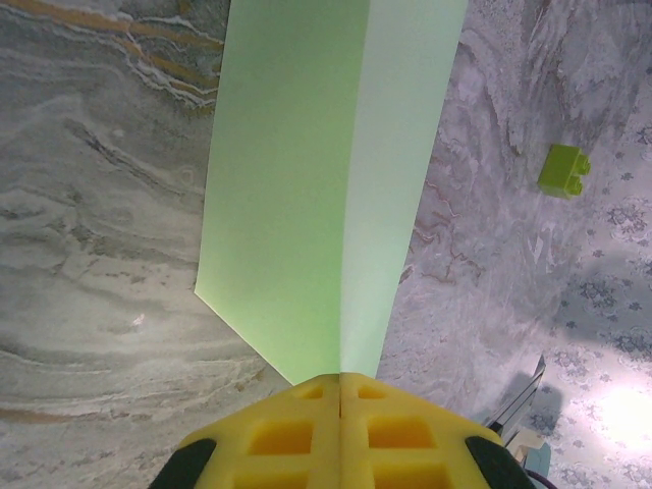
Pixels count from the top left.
Tell me whether the green brick at (x=562, y=170) is closer to the camera than the surface at (x=273, y=295). Return a boolean.
Answer:
false
Guess how far the surface at (x=146, y=449) is from the lens. Report lengths in centimeters.
Answer:
10.7 cm
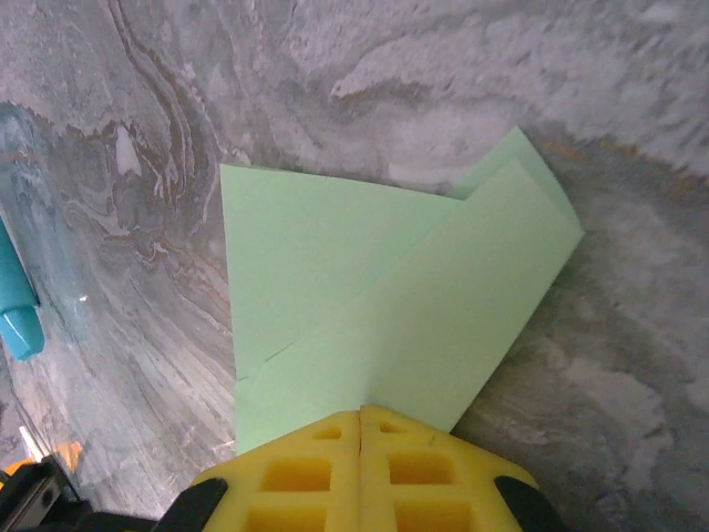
Tell me whether the surface at (x=295, y=276) is closer to the camera than the cyan-blue stick at (x=17, y=299). Return a boolean.
Answer:
true
Guess how far the paper at (x=377, y=299) is from the lens. Report lengths in centimeters.
Answer:
8.2 cm
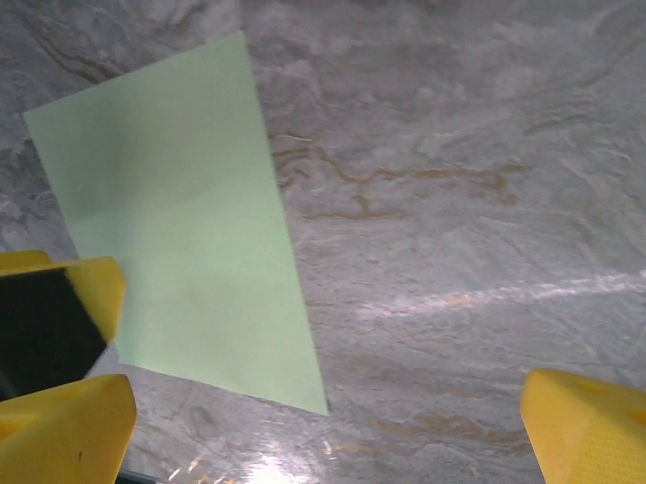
Tell me whether the surface at (x=233, y=275) is closer to the camera than the tabletop at (x=485, y=293). Return a boolean.
Answer:
false
Guess how far the surface at (x=244, y=28) is from the lens. Report lengths in centimeters.
Answer:
16.0 cm
